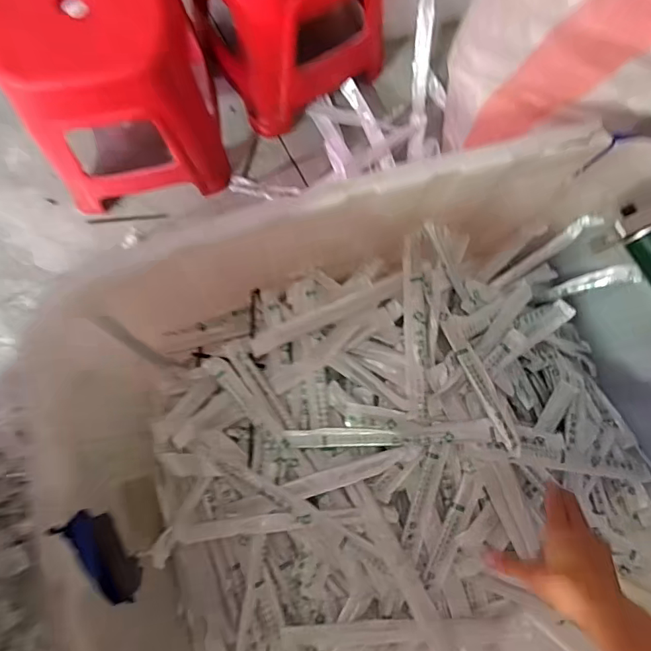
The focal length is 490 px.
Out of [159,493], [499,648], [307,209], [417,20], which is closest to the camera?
[307,209]

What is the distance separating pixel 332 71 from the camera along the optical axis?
2.843ft

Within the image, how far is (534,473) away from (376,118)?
0.697 meters

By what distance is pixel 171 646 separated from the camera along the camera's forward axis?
0.582 metres

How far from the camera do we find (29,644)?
446mm

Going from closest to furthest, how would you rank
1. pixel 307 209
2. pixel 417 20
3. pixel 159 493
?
pixel 307 209
pixel 159 493
pixel 417 20

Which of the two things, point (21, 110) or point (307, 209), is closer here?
point (307, 209)

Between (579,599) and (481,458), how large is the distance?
197mm

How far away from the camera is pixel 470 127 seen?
0.866 meters

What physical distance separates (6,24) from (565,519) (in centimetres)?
89.8

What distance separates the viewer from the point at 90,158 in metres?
0.915

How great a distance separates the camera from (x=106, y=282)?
0.494 metres

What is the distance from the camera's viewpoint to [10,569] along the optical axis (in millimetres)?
437

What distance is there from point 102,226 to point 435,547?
789 mm

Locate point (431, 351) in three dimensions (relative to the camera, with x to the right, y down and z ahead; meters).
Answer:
(0.132, 0.033, 0.617)

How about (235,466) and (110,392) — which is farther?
(235,466)

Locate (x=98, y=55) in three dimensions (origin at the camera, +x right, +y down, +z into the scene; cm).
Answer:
(-31.1, -37.1, 65.3)

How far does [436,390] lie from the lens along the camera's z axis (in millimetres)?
594

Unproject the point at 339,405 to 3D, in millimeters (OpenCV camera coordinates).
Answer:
(17, 102, 625)

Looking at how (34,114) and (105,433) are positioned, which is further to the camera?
(34,114)

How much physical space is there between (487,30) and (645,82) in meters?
0.251

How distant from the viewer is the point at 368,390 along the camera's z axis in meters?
0.616

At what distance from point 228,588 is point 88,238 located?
66.8 cm
